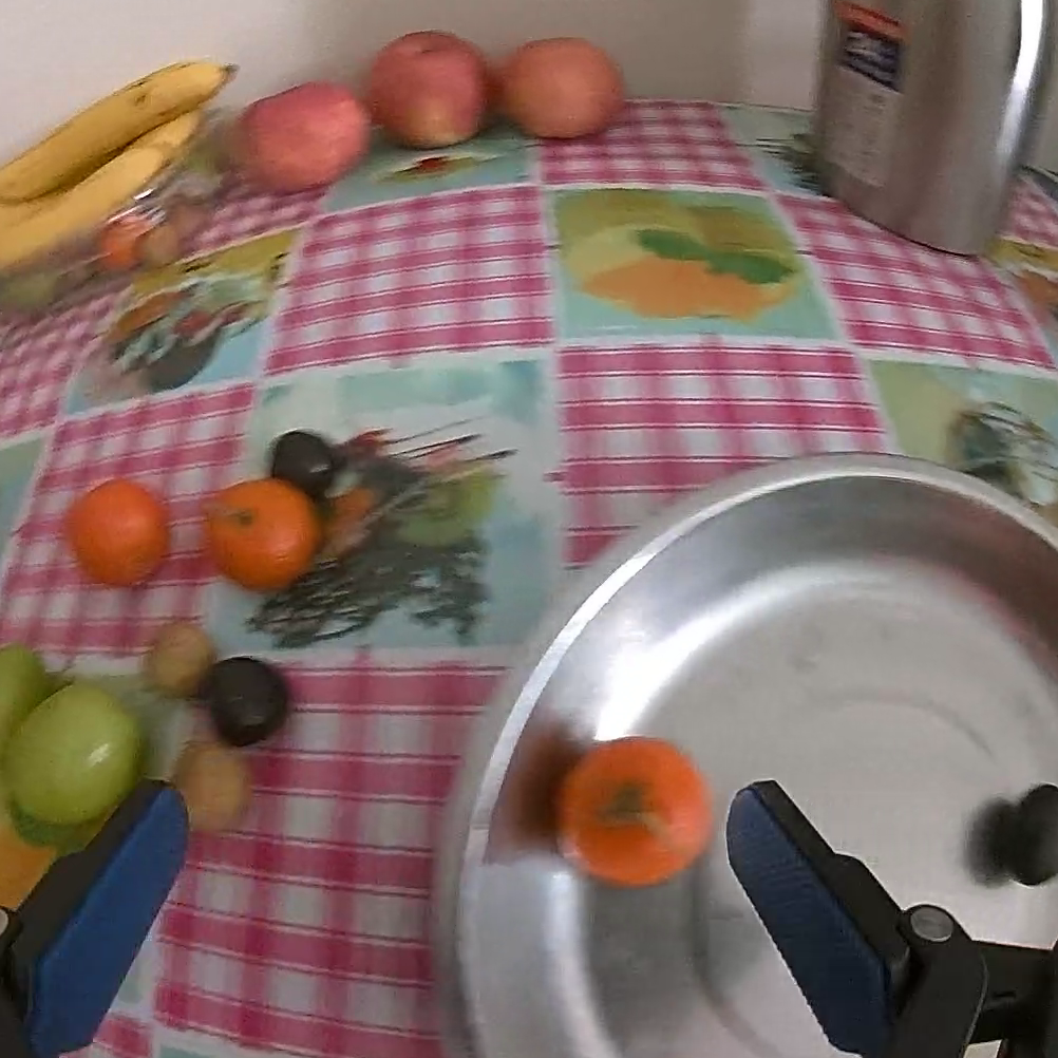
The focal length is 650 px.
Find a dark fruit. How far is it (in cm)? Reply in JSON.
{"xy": [247, 698], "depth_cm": 17.9}
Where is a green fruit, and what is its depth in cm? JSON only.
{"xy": [77, 751], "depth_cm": 17.0}
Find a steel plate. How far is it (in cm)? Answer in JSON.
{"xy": [875, 636], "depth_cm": 16.6}
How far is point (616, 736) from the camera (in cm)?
16.7
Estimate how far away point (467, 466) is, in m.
0.219
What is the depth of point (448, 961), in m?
0.128
